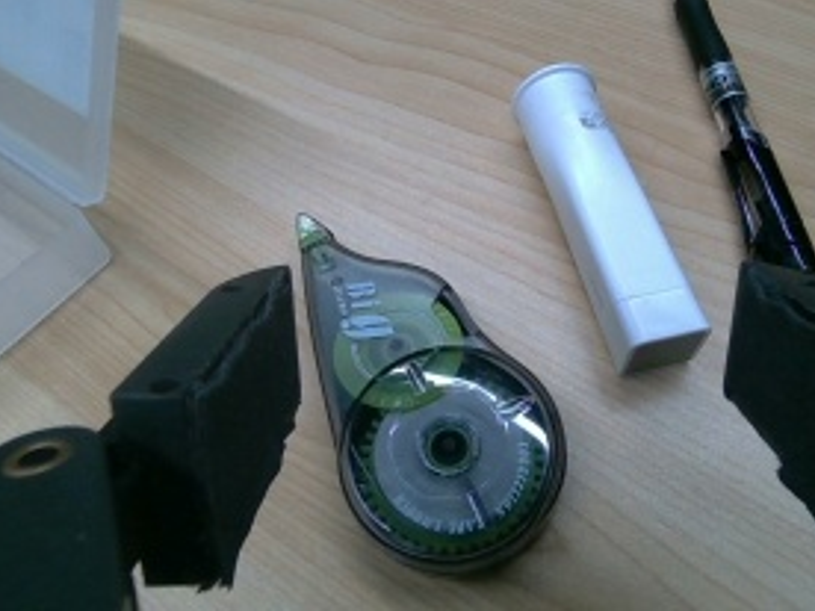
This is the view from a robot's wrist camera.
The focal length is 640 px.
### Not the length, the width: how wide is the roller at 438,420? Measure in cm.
Approximately 4.5 cm.

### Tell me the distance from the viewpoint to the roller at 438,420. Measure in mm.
Approximately 140 mm.

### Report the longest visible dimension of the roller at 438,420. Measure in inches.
Approximately 2.8 in.

